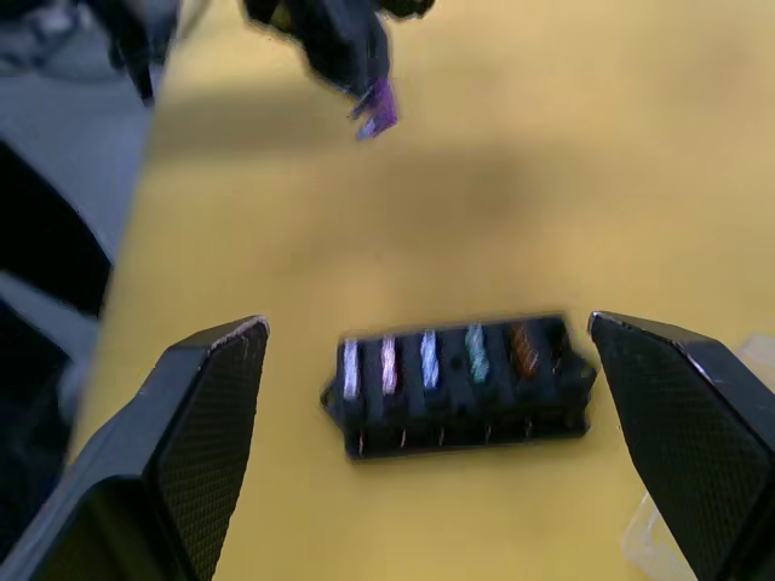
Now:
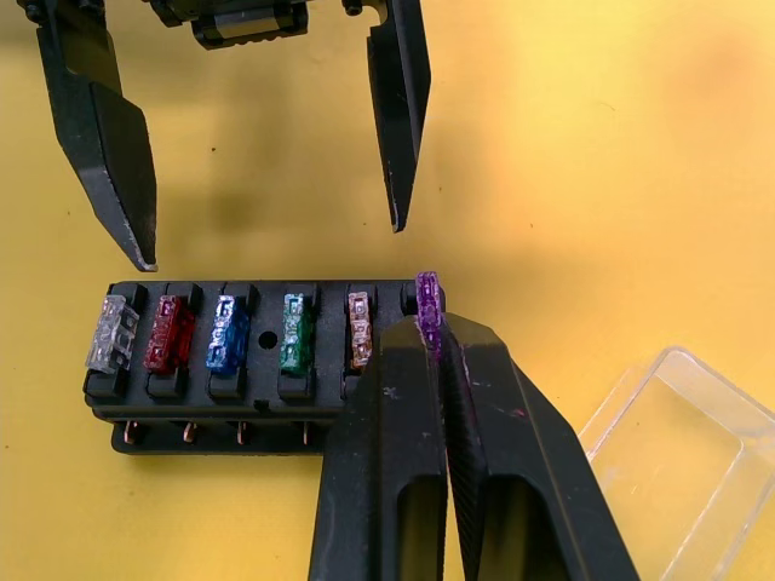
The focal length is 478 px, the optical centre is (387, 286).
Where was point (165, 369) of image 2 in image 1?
[394, 393]
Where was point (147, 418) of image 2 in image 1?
[375, 430]
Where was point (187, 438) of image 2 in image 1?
[403, 444]
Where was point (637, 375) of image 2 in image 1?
hidden
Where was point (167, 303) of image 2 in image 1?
[381, 349]
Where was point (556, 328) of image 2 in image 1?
hidden
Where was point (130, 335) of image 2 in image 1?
[360, 374]
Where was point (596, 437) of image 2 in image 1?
hidden
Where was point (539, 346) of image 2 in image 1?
hidden
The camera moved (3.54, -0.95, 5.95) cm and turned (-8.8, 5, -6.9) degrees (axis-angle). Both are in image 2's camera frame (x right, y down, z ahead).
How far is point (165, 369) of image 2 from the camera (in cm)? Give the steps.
Same point in image 1: (394, 393)
Lens distortion: small
Without the rotation = (394, 393) rotated by (8.8, -5, 6.9) degrees = (344, 316)
Shift in x = 344 − 165 = 179 px
Pixels from centre = 344 − 387 = -43 px
Depth = (focal length × move right − pixels from centre × move ahead) ÷ shift = (478 × 3.54 − (-43) × 5.95) ÷ 179 = (1692.12 − (-255.85)) ÷ 179 = 1947.97 ÷ 179 = 10.9 cm
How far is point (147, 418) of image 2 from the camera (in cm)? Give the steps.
Same point in image 1: (375, 430)
Lens distortion: small
Without the rotation = (375, 430) rotated by (8.8, -5, 6.9) degrees = (322, 349)
Shift in x = 322 − 147 = 175 px
Pixels from centre = 322 − 387 = -65 px
Depth = (focal length × move right − pixels from centre × move ahead) ÷ shift = (478 × 3.54 − (-65) × 5.95) ÷ 175 = (1692.12 − (-386.75)) ÷ 175 = 2078.87 ÷ 175 = 11.9 cm
